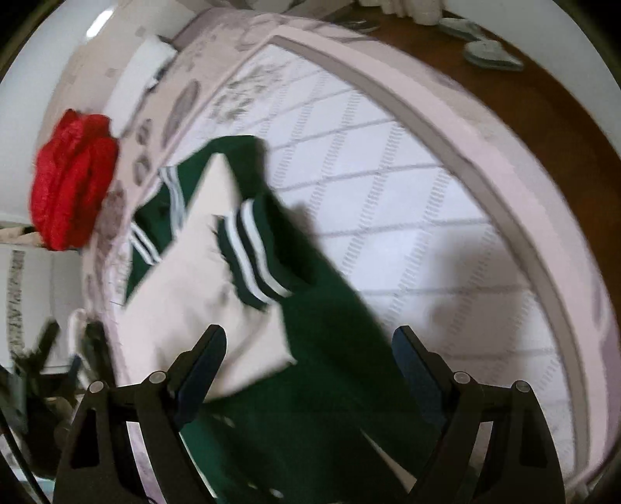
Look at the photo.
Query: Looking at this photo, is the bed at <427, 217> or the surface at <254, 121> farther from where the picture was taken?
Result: the surface at <254, 121>
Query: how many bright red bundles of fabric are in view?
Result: just one
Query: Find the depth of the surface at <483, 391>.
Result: approximately 6.0 centimeters
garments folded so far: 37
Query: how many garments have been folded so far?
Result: 37 garments
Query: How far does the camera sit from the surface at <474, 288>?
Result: approximately 17.0 centimeters
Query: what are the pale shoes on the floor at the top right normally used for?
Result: They're worn on the feet for walking around.
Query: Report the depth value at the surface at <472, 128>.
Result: approximately 17.1 centimeters
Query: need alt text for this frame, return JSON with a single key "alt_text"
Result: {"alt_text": "Wrist camera view of a dark green and cream garment with white stripes lying on a bed, with black gripper fingers in the foreground"}
